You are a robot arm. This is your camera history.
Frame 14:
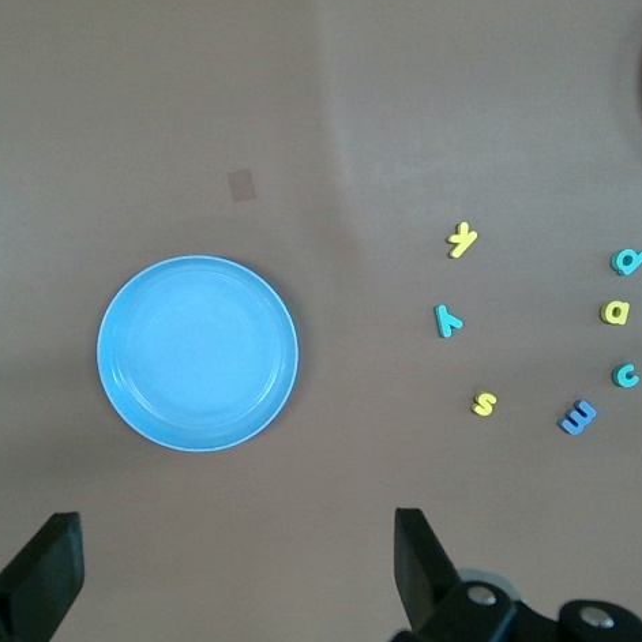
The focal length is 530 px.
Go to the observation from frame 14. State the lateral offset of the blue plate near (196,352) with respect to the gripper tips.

70 mm left

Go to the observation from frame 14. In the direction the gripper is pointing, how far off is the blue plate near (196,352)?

380 mm

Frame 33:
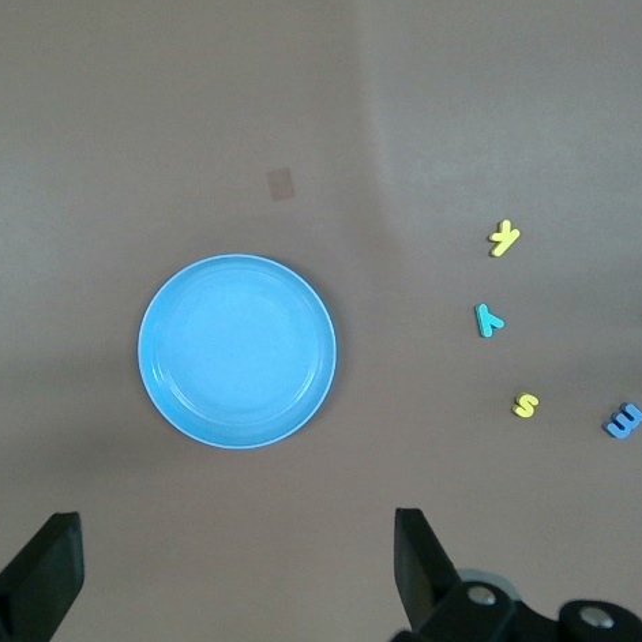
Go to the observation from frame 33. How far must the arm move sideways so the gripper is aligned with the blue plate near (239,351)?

27 mm left

